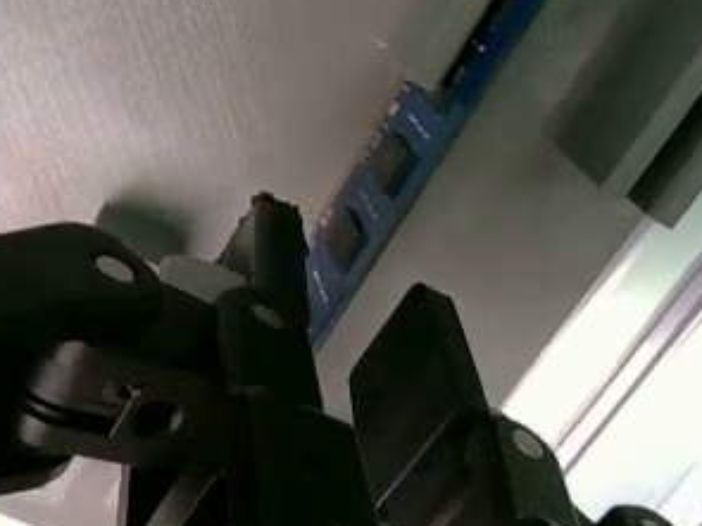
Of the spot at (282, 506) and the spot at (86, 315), the spot at (86, 315) is lower.
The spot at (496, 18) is 2.5 centimeters above the table.
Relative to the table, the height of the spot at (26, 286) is 6.9 centimeters.
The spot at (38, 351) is 7.3 centimeters above the table.
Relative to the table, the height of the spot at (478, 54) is 2.5 centimeters.
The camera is 16.5 centimeters above the table.
